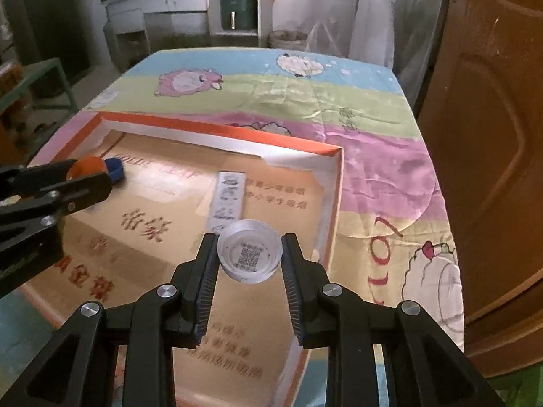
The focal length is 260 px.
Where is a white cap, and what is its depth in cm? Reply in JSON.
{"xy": [248, 245], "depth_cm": 11.7}
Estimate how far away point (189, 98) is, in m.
0.36
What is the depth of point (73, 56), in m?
2.02
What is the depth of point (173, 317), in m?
0.07
